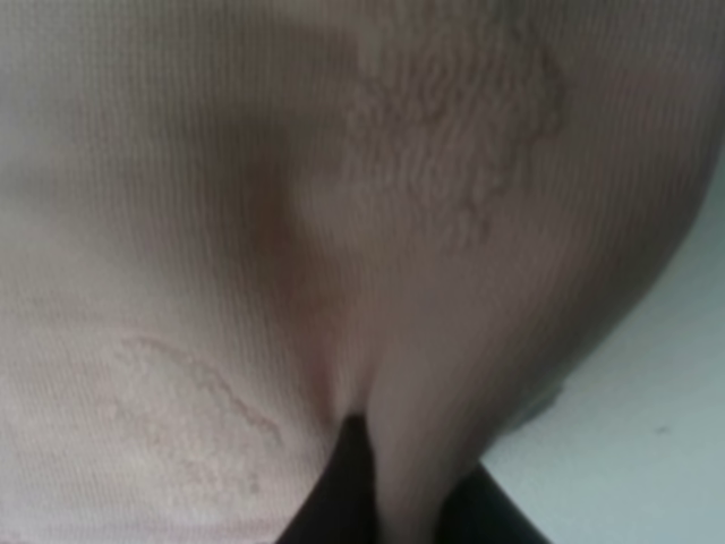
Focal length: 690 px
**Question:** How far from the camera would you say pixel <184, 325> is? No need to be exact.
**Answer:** 10 cm

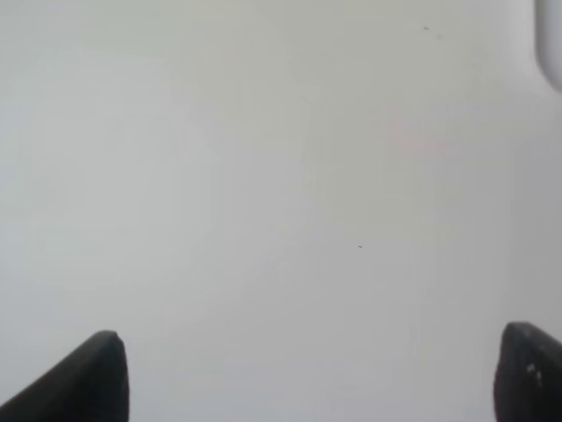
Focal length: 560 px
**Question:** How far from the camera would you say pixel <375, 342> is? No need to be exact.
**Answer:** 35 cm

